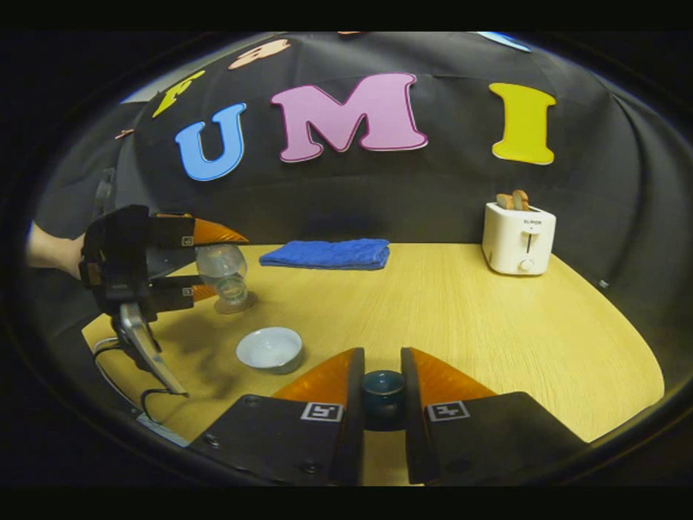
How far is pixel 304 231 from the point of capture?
672mm

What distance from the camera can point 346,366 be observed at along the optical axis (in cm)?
11.2

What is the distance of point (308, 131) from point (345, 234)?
35.4 centimetres

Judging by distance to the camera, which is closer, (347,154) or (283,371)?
(283,371)

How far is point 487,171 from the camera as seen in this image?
417 mm

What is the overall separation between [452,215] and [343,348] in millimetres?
456

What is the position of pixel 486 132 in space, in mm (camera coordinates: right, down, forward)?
(301, -351, 349)

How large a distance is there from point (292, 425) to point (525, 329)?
1.066ft

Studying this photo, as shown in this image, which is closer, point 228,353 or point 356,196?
point 228,353

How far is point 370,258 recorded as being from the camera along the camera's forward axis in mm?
503

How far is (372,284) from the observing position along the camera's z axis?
0.424 m

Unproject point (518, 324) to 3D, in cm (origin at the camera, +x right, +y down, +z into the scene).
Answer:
(24.8, 10.3, 24.0)

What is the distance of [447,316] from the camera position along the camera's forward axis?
0.297 meters

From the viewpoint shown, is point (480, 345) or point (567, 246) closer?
point (480, 345)

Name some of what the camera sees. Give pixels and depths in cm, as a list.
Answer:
- small dark teacup lid [382,389]: 9.1 cm

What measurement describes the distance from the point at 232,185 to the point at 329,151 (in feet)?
1.157

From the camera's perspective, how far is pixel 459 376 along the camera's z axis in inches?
3.44

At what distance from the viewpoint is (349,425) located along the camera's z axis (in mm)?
59
